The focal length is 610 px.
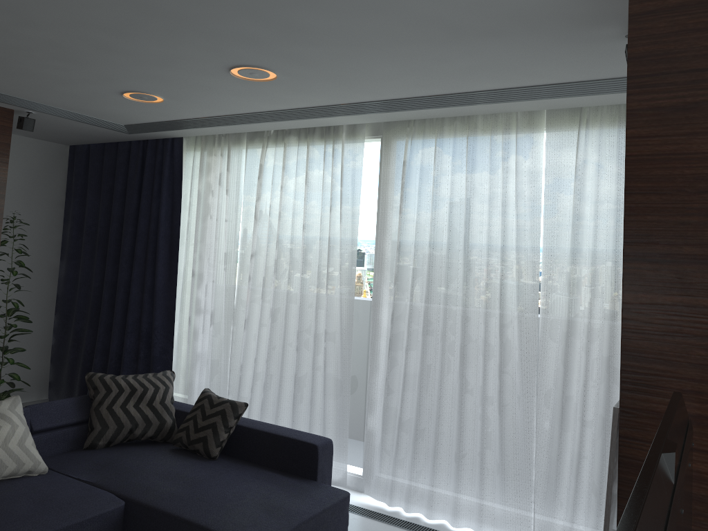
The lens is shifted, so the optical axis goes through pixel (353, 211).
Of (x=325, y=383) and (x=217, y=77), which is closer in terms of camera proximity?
(x=217, y=77)

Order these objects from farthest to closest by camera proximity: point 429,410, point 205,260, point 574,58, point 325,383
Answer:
point 205,260 > point 325,383 > point 429,410 > point 574,58

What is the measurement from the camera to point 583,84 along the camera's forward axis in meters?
3.10

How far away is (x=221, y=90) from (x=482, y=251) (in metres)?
1.89

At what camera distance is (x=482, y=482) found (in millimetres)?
3659

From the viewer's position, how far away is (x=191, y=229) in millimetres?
5204

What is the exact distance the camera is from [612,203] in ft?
11.4

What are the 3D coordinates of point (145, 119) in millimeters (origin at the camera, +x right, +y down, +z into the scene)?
(-1569, -685, 4597)

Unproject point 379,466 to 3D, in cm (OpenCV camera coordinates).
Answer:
(17, 167, 400)

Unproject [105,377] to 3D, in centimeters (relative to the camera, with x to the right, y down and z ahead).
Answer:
(-165, 110, 406)

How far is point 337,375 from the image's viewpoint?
4351 mm

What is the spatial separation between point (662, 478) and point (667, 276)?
921 millimetres

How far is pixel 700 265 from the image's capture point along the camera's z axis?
1.74m

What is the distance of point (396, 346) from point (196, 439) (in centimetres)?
139

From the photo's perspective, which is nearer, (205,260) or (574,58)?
(574,58)

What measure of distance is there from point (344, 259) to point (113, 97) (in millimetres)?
1892

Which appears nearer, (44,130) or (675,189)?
(675,189)

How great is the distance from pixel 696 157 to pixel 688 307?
1.42ft

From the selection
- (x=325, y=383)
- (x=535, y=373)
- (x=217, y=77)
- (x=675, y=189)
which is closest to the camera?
(x=675, y=189)

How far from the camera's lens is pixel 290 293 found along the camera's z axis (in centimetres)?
459

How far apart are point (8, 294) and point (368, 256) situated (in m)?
3.44

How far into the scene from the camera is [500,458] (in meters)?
3.60

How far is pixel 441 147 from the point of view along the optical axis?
13.1 feet
